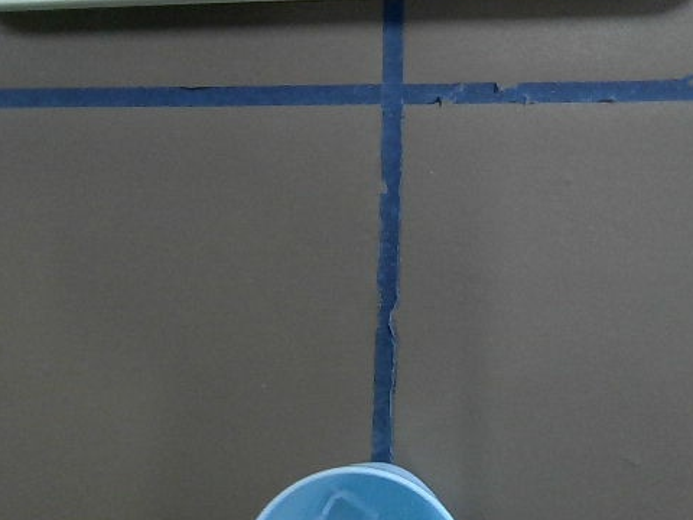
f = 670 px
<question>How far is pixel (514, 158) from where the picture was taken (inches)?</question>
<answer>I'd estimate 11.9 inches.</answer>
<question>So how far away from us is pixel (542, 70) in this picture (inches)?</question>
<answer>Close to 12.1 inches.</answer>
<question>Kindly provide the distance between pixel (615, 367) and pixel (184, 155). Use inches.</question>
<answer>My estimate is 8.7 inches.</answer>
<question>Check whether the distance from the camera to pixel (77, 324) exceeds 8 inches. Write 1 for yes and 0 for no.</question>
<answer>1</answer>
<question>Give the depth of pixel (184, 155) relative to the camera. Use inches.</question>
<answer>About 12.7 inches.</answer>
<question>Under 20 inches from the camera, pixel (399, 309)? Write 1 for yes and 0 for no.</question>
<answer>1</answer>
